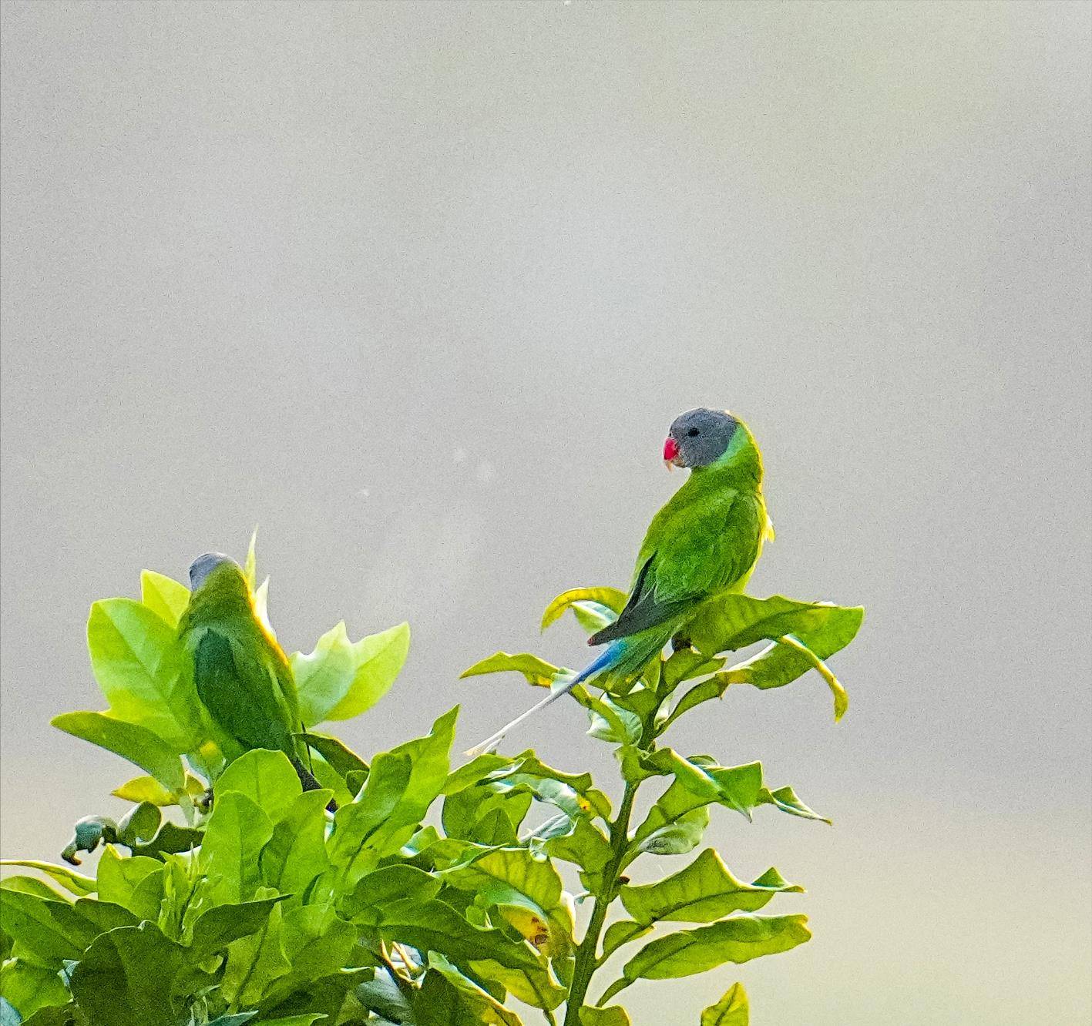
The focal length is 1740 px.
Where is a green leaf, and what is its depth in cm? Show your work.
Location: (717, 947)
Edges: (623, 970), (806, 923)
Span in the image = √((806 - 623)² + (970 - 923)²) = 189 px
Physical span ≈ 12.3 cm
Distance = focal length × physical span / span in the image = 1740 × 12.3 / 189 = 113.2 cm
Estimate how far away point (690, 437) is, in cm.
129.8
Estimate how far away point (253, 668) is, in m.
1.220
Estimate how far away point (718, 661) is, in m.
1.166
